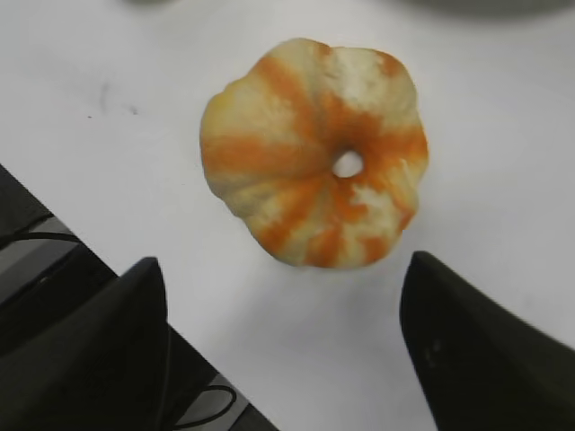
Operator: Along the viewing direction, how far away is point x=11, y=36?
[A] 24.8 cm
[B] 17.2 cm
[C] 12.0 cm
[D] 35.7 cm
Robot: [A] 24.8 cm
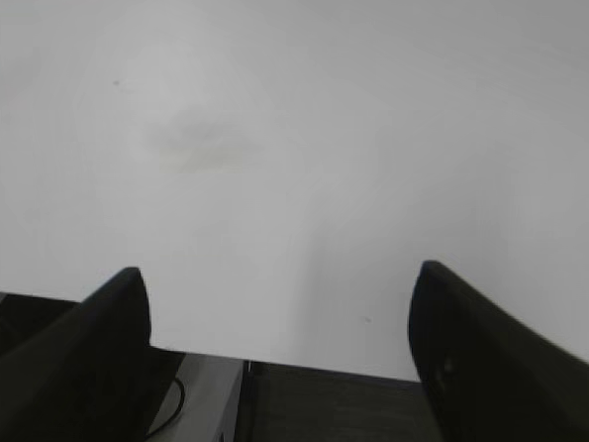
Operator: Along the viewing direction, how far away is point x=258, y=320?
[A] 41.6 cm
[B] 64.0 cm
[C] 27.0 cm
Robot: [C] 27.0 cm
